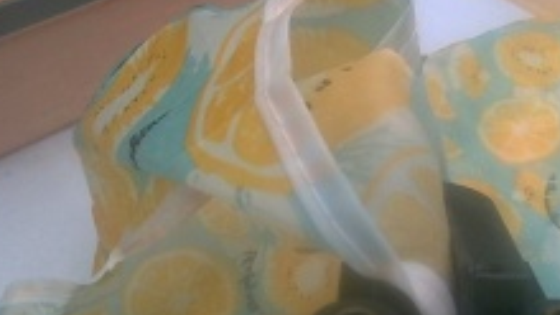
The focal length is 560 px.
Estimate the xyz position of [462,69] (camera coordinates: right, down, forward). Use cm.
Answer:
(10.9, -5.3, 32.3)

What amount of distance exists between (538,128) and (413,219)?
0.237 meters

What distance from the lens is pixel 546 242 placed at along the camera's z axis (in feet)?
0.817

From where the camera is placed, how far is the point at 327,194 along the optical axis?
91mm

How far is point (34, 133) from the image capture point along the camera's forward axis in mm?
356

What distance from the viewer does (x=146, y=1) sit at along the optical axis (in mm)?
335

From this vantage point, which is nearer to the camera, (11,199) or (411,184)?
(411,184)

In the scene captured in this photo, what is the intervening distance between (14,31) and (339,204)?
0.890 ft

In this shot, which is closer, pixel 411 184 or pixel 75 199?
pixel 411 184

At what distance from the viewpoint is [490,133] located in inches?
11.65

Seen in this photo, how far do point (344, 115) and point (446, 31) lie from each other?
30.1cm

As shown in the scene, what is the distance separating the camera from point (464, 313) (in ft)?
0.240

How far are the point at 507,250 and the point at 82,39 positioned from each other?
0.980 ft

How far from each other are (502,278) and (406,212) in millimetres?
21

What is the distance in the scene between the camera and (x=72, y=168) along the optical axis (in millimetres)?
346

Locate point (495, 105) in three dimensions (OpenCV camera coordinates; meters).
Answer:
(0.123, -0.030, 0.305)

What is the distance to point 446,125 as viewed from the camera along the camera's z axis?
304 mm

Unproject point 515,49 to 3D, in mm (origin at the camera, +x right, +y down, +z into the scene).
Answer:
(142, -66, 321)

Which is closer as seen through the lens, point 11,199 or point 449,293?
point 449,293

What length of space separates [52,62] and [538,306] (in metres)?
0.314

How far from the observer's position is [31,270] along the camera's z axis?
0.301 meters
